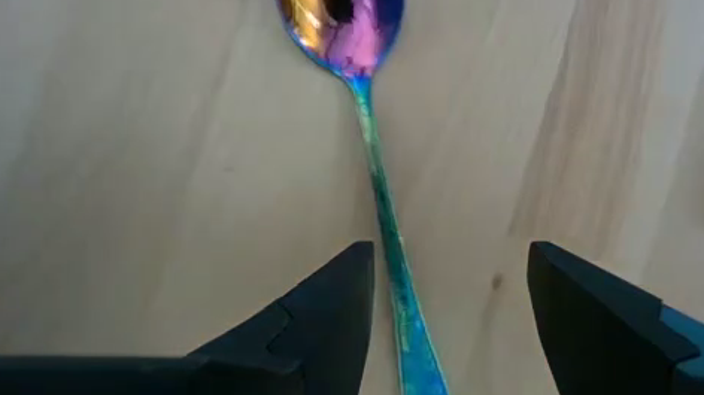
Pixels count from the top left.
Input: what depth is the spot at column 181, row 303 at
Use centimeters. Use a full sentence.
Output: The distance between the lens and the spot at column 181, row 303 is 15.0 centimeters.
Input: What distance is the spot at column 409, row 215 from the camera at? Use centimeters. Use a full sentence.
Output: Measured from the camera, the spot at column 409, row 215 is 14.9 centimeters away.
Input: Can you tell how far the spot at column 202, row 272 is from the camera? Use centimeters. Use a full sentence.
Output: The depth at the spot at column 202, row 272 is 14.9 centimeters.
Input: The spot at column 84, row 288 is less than 10 centimeters from camera, true?
Output: No.
Input: what is distance of the spot at column 79, row 248 to the camera
Use centimeters. Use a full sentence.
Output: By my estimate, the spot at column 79, row 248 is 14.9 centimeters from the camera.
Input: Depth of the spot at column 237, row 35 from the viewer? Use centimeters. Use a full sentence.
Output: The spot at column 237, row 35 lies at roughly 14.6 centimeters from the camera.
